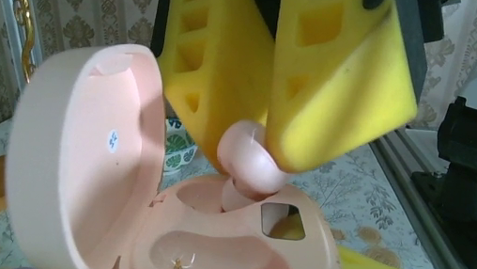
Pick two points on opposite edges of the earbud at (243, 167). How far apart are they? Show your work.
Actual size ~ 1.8 cm
Edges: (226, 131), (260, 200)
Size in pixels = sqrt((260 - 226)**2 + (200 - 131)**2) = 77 px
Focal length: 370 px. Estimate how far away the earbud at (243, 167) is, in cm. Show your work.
Depth = focal length * actual size / size in pixels = 370 * 1.8 / 77 = 8.6 cm
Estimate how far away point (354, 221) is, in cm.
45.2
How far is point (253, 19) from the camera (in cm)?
11.4
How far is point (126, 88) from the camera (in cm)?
8.3
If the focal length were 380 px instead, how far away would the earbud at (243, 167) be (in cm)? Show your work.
Depth = focal length * actual size / size in pixels = 380 * 1.8 / 77 = 8.9 cm
